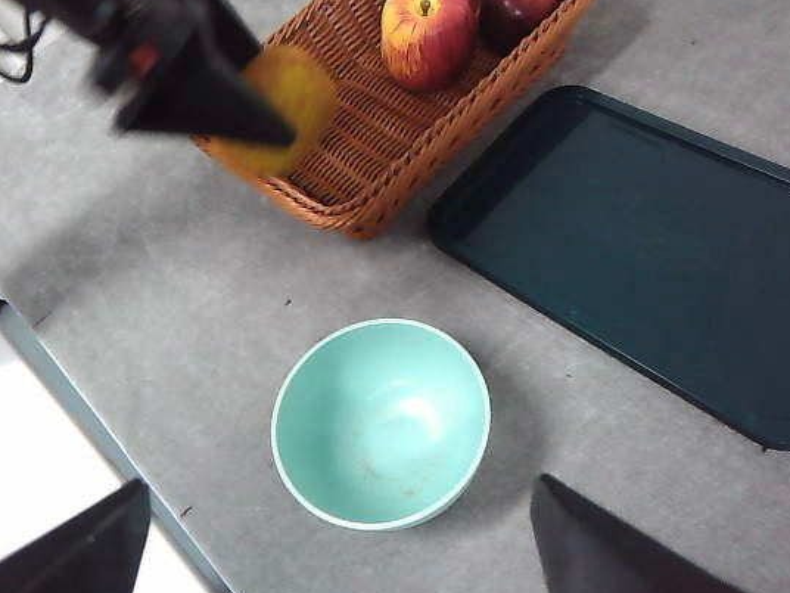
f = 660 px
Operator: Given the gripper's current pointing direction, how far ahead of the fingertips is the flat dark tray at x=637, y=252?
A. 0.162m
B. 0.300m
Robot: B
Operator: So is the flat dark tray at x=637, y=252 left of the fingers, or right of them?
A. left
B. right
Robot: B
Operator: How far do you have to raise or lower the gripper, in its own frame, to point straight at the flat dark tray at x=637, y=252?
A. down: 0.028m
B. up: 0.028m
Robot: A
